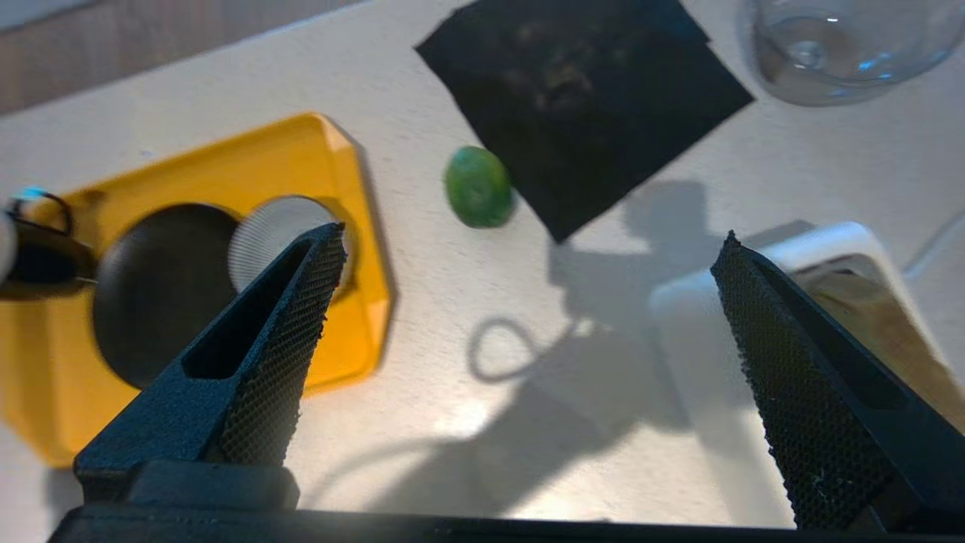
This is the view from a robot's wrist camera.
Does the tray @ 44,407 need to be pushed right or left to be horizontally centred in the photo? right
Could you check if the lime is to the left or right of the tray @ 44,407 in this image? right
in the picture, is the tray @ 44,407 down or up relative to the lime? down
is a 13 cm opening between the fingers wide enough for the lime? yes
